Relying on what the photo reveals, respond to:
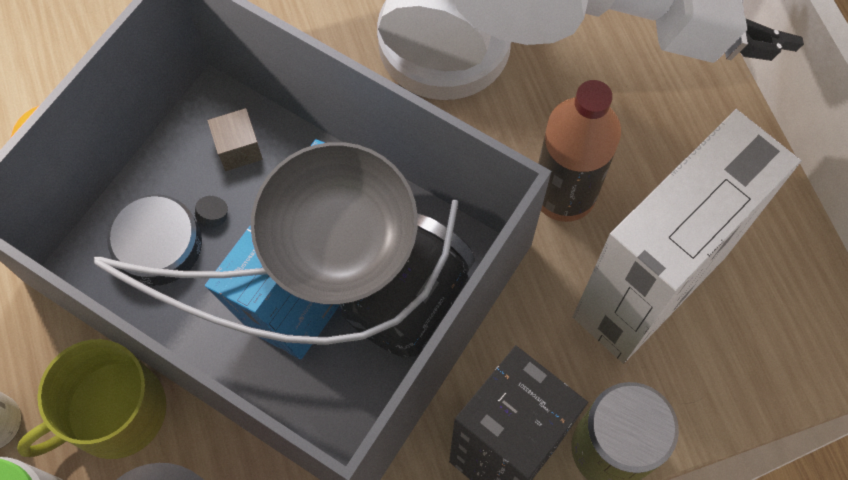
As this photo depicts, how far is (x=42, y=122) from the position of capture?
2.830 feet

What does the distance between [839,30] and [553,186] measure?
0.290 meters

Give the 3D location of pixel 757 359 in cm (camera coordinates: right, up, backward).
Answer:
(31.5, -11.3, -95.0)

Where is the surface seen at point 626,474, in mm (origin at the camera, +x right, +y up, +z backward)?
(165, -191, -820)

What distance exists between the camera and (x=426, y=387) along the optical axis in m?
0.855

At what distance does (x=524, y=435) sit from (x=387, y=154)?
0.364m

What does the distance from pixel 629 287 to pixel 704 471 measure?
93.6cm

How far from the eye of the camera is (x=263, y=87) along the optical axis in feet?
3.387

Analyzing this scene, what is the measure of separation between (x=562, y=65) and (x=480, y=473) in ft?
1.492

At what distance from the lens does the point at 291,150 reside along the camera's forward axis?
1.029 meters

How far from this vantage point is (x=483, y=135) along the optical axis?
33.37 inches

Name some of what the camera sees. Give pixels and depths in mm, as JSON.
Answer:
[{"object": "can", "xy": [155, 237], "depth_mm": 957}]

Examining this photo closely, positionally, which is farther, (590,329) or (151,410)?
(590,329)

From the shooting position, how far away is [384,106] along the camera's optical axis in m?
0.900

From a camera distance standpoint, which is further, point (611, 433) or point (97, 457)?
point (97, 457)

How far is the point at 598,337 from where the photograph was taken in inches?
37.35

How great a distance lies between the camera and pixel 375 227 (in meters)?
0.871

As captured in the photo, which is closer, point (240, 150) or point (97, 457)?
point (97, 457)
